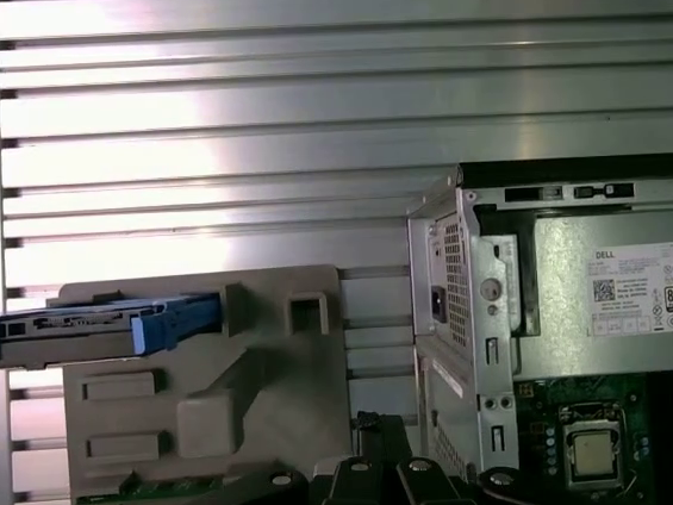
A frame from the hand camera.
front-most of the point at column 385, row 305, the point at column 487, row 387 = the point at column 487, row 387
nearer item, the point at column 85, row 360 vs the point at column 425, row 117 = the point at column 85, row 360
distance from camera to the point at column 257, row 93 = 15.0 in
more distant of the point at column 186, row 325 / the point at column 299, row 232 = the point at column 299, row 232
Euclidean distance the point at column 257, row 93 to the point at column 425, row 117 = 5.4 in
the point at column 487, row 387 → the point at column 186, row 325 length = 6.5 in
